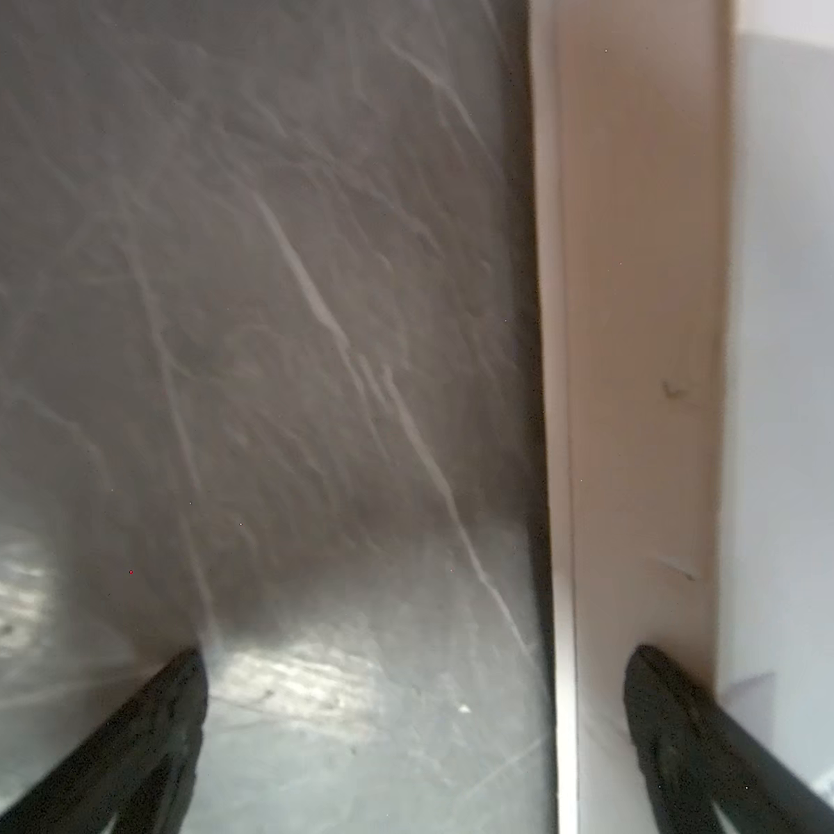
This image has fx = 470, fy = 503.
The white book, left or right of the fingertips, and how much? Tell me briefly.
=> Roughly 6.7cm right.
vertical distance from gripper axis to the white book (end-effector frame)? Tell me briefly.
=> 2.7cm up in the wrist view.
